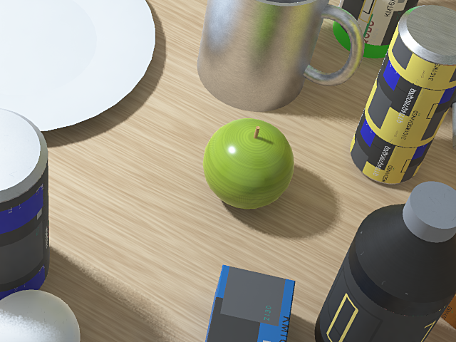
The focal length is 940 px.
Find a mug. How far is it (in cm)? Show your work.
Location: (268, 50)
Opposite edges: (198, 55), (363, 55)
Size in pixels = 363 - 198 = 165 px
True size: about 12.6 cm
Depth = focal length * true size / size in pixels = 940 * 12.6 / 165 = 71.8 cm
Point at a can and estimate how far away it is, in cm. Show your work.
Location: (408, 96)
Opposite edges: (375, 80), (448, 108)
Size in pixels = sqrt((448 - 375)^2 + (108 - 80)^2) = 78 px
True size: about 5.2 cm
Depth = focal length * true size / size in pixels = 940 * 5.2 / 78 = 62.7 cm
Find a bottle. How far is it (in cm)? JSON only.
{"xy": [395, 272], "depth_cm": 50.2}
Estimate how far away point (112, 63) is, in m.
0.707
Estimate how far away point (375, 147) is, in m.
0.660
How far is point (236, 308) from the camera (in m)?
0.565
